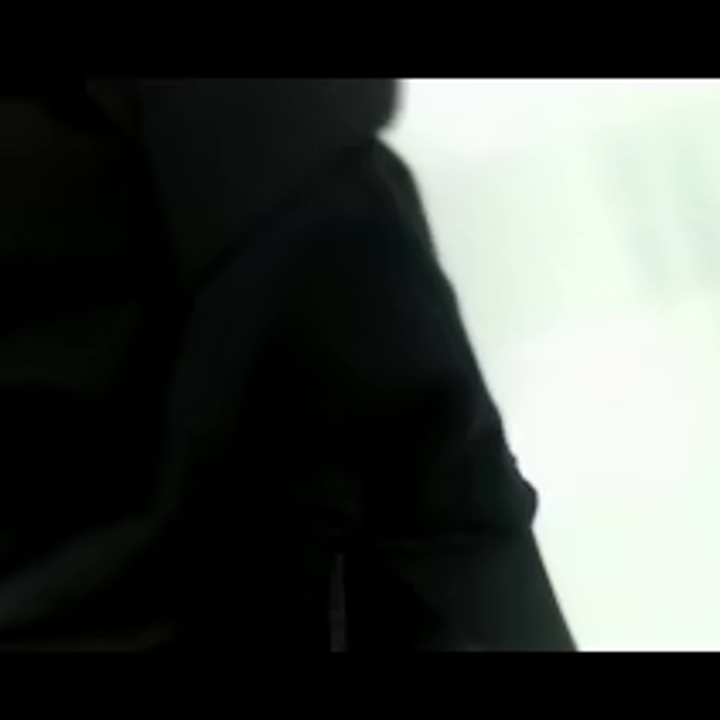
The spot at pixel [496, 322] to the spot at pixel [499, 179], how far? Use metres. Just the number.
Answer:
0.032
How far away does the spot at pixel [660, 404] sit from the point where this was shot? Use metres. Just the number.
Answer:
0.183
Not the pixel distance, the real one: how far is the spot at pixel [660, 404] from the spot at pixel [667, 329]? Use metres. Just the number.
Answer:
0.017
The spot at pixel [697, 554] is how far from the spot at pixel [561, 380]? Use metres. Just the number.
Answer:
0.053
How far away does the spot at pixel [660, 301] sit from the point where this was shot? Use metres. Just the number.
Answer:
0.180
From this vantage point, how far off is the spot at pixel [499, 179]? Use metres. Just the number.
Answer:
0.180
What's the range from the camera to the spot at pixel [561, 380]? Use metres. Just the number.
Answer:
0.184
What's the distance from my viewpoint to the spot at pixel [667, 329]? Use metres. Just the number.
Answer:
0.181
